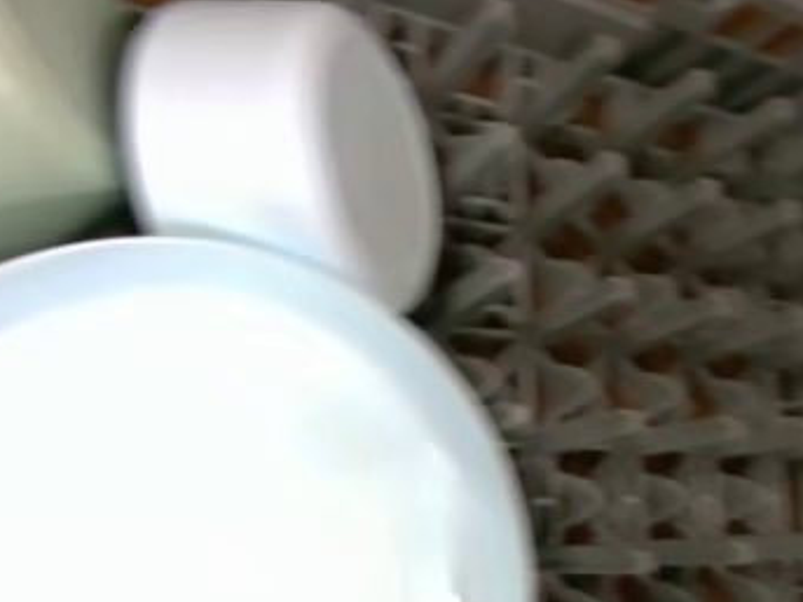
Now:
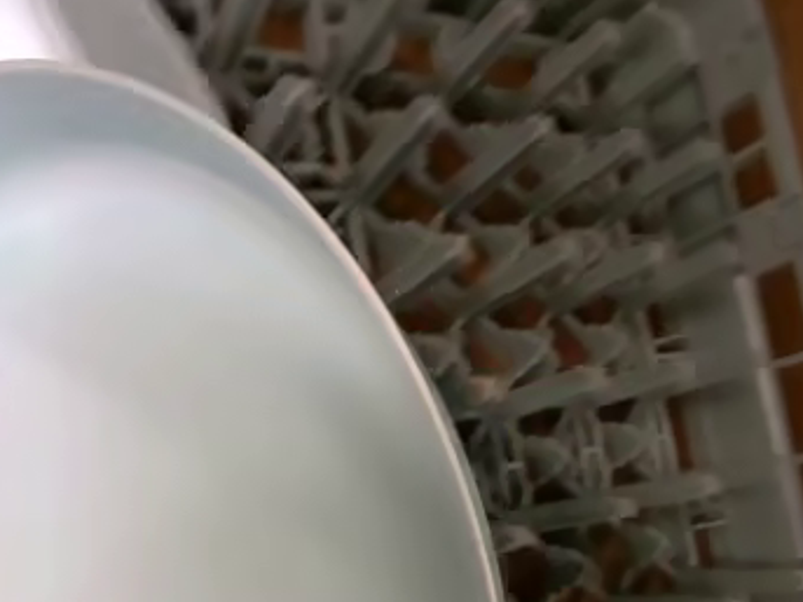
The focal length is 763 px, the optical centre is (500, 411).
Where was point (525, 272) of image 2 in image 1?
[669, 323]
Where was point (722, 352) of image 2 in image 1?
out of view
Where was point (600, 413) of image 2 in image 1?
[722, 464]
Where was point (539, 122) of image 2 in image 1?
[707, 186]
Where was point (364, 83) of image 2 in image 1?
[546, 133]
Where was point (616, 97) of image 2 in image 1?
[774, 168]
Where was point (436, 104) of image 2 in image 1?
[621, 162]
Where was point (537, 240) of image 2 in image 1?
[684, 294]
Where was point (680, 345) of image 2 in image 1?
out of view
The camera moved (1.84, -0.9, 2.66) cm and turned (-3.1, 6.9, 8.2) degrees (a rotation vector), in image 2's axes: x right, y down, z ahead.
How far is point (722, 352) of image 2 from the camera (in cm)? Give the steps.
Same point in image 1: out of view, so can't triangulate
Depth ≈ 43.6 cm
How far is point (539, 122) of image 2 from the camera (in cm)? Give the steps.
Same point in image 1: (707, 186)
Lens distortion: small
Corrected for the turn = (707, 186) rotated by (3.1, -6.9, -8.2) degrees = (578, 125)
Parallax in x = 578 - 539 = 39 px
Pixels from centre = 578 - 500 = 78 px
Depth = (focal length · move right - pixels from centre · move ahead) / parallax = (763 · 1.84 - 78 · 2.66) / 39 = (1403.92 - 207.48) / 39 = 1196.44 / 39 = 30.7 cm
